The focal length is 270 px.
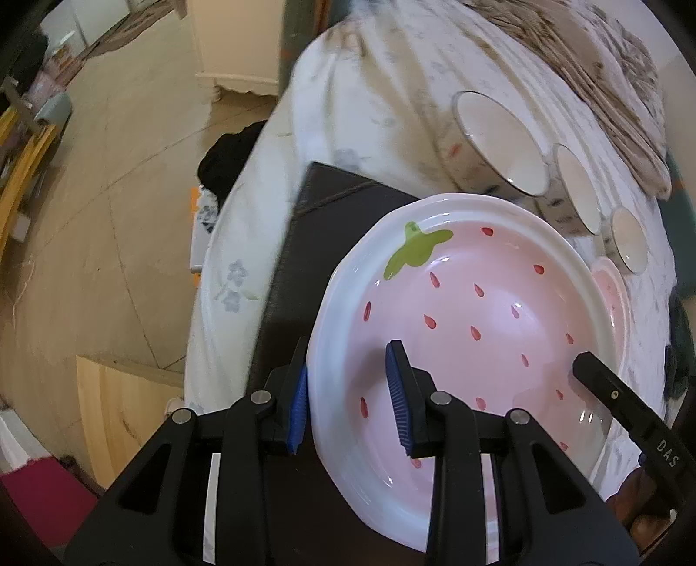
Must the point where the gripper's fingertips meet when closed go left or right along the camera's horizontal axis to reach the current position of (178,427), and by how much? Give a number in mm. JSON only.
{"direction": "left", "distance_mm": 51}

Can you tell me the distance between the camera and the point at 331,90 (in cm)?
20.2

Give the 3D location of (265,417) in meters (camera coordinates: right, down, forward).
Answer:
(-0.026, 0.042, 0.071)

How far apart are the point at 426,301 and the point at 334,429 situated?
0.283 ft

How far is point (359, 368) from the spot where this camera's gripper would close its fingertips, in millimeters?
15

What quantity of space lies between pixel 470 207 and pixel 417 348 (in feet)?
0.29

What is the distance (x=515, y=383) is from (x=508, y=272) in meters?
0.07

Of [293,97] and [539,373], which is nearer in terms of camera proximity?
[539,373]

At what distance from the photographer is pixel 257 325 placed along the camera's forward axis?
0.529ft

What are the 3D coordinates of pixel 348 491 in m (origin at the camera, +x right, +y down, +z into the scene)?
(-0.001, 0.085, 0.083)

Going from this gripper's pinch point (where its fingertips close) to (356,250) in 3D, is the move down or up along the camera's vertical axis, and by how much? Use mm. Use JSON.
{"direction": "up", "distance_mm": 48}

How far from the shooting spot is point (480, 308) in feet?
0.50

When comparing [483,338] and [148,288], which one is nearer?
[483,338]

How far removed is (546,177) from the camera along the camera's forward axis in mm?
192

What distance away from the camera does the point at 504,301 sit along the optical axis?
0.15 metres

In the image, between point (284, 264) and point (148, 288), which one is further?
point (148, 288)

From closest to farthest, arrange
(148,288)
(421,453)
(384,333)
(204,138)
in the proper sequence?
1. (421,453)
2. (384,333)
3. (148,288)
4. (204,138)

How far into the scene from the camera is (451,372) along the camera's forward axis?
138mm

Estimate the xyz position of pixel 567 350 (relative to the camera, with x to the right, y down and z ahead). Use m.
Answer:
(0.147, 0.048, 0.132)

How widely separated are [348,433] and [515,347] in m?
0.12

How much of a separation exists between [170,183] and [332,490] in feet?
2.58

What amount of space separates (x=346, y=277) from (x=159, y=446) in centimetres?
10.0

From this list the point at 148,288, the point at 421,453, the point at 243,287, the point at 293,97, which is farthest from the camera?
the point at 148,288

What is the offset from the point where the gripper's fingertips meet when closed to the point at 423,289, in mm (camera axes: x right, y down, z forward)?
(42, -29, 17)

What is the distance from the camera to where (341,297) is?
118 mm

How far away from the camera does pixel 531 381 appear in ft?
0.44

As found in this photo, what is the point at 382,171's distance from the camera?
0.20 metres
